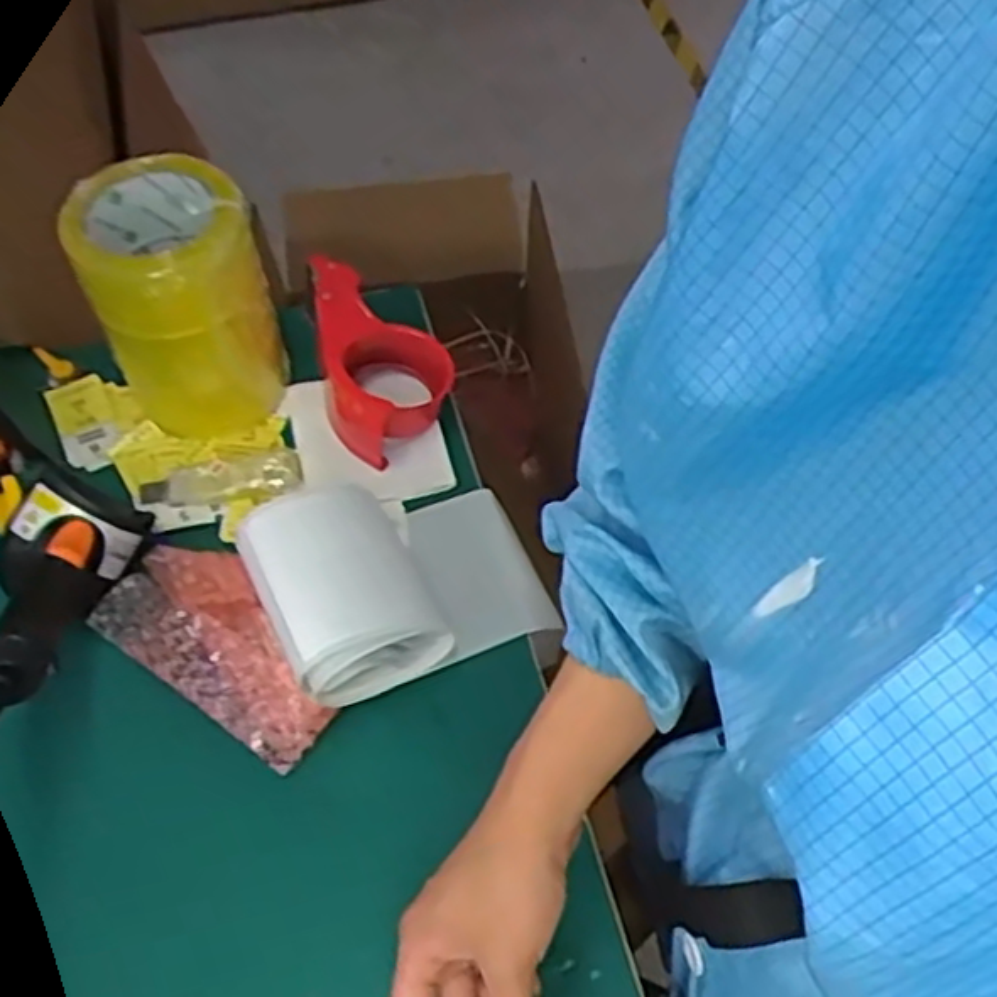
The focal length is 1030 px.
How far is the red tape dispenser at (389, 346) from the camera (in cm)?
74.9
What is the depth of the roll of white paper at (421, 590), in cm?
64.5
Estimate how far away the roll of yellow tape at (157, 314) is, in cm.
69.7
